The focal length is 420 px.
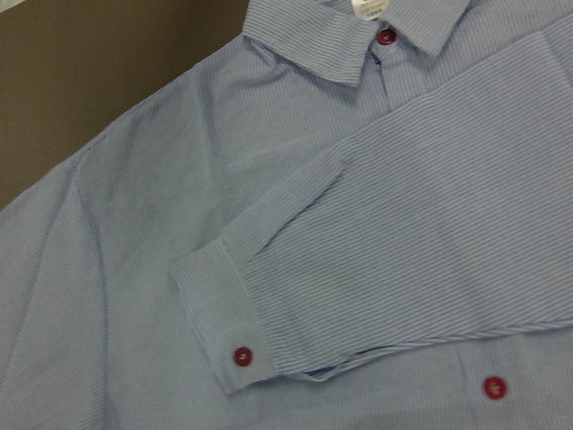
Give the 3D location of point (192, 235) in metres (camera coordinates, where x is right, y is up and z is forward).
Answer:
(-0.072, -0.016, 0.324)

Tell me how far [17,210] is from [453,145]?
1.182 ft

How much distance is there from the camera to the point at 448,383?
257 millimetres

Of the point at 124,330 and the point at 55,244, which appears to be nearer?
the point at 124,330

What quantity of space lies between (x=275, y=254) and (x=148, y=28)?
0.740 feet

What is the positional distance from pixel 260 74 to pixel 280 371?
218 millimetres

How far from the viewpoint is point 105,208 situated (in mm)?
348

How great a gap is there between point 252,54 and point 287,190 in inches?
4.52

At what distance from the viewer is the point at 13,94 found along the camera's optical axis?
39.3 centimetres

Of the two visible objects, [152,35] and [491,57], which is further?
[152,35]

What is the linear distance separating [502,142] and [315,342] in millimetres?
177

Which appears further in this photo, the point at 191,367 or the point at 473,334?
the point at 191,367

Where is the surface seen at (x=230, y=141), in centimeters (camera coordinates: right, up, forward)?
(-4.3, 5.7, 32.6)

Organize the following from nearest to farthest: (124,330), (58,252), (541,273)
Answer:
(541,273)
(124,330)
(58,252)

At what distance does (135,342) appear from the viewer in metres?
0.322

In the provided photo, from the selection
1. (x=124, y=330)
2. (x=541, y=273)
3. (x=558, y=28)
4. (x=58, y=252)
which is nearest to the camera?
(x=541, y=273)

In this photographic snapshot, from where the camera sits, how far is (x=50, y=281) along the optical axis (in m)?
0.352

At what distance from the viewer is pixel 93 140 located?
1.185ft

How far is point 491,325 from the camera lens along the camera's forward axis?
25.5 cm

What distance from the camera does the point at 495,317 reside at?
255mm

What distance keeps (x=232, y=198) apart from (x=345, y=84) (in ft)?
0.388

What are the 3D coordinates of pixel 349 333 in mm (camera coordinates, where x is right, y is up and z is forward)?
(41, -77, 276)

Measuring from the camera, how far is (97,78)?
37.0cm
